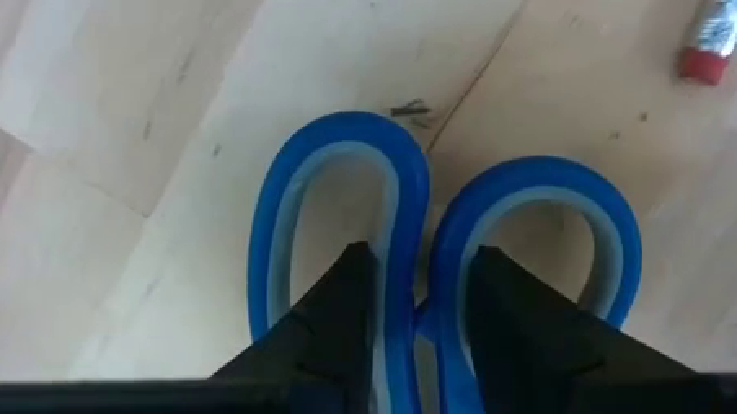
Measure the straight-line distance from pixel (x=506, y=36) to the scissors at (x=401, y=271).
1. 9.9 centimeters
2. 5.0 centimeters
3. 14.0 centimeters
4. 7.0 centimeters
2. 5.0 centimeters
From the camera, how far is pixel (x=506, y=36)?
1. 2.7 centimeters
2. 10.1 centimeters
3. 19.4 centimeters
4. 5.3 centimeters
2. 10.1 centimeters
Can you tell how far pixel (x=393, y=198) is from the camera?
1. 9.6 centimeters
2. 15.8 centimeters
1. 9.6 centimeters
Can you tell how far the scissors at (x=401, y=271) is from the camera?
1. 9.7 centimeters
2. 4.6 centimeters
1. 9.7 centimeters
From the camera, how far is pixel (x=646, y=305)?
1. 10.9 centimeters
2. 17.2 centimeters
1. 10.9 centimeters
Let me know the depth of pixel (x=132, y=284).
1. 11.8 centimeters
2. 28.9 centimeters
3. 7.6 centimeters
4. 18.5 centimeters
1. 11.8 centimeters
